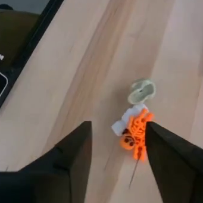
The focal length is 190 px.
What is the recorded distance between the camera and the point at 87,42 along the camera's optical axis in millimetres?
221

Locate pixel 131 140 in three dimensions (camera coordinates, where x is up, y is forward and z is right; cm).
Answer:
(-3.1, 15.1, 2.3)

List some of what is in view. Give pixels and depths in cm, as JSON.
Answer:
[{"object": "skull", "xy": [142, 91], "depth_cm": 16.9}]

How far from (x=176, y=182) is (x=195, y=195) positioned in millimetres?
12

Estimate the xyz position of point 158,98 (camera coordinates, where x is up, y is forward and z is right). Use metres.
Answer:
(0.003, 0.179, 0.053)

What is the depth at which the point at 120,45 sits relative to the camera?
0.695 ft

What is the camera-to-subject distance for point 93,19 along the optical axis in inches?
9.23

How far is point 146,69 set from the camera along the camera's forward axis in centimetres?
19.3

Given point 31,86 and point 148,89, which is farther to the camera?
point 31,86

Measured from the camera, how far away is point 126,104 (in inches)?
7.17

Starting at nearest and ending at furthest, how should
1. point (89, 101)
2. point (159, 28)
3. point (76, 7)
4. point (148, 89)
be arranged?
point (148, 89) → point (89, 101) → point (159, 28) → point (76, 7)

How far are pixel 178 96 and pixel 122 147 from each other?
0.228ft

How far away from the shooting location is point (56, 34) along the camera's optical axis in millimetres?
235

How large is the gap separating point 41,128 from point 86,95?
0.054 meters

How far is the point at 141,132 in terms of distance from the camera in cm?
15.2

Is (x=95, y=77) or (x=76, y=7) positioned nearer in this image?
(x=95, y=77)

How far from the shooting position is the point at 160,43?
0.665 ft

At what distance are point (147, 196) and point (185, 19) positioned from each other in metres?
0.182
